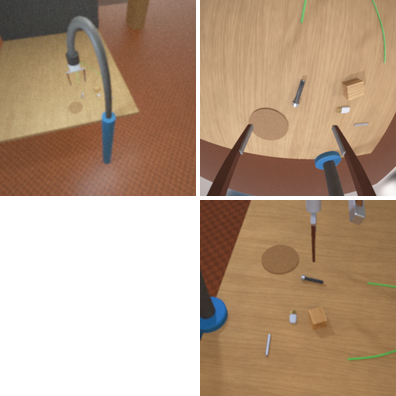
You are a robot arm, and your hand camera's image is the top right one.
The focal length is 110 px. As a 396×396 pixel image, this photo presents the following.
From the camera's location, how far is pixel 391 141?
1.73 meters

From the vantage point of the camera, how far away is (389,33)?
0.17 m

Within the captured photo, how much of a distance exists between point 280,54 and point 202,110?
277 mm

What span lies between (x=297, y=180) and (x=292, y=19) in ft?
9.06

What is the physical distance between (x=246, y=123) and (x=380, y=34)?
1.289 ft

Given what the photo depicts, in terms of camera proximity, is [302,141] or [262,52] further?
[302,141]

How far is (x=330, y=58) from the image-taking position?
20.0 centimetres

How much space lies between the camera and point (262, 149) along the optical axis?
0.974 ft

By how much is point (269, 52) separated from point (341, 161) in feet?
7.29

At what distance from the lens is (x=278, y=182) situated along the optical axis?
207.4 centimetres

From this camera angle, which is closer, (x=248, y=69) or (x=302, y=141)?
(x=248, y=69)

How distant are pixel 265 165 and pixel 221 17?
2.16 meters

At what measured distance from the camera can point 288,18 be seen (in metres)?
0.17

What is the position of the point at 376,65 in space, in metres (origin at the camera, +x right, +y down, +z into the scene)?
(0.186, -0.076, 0.207)

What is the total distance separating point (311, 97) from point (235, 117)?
0.626 feet

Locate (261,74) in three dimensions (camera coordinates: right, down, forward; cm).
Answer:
(-7.2, -4.6, 20.6)

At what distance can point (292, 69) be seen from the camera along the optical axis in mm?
206

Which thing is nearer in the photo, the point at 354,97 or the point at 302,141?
the point at 354,97

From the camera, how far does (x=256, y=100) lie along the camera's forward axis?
0.23 meters

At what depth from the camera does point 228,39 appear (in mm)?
169

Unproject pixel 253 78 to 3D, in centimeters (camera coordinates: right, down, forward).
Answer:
(-9.0, -3.9, 20.9)
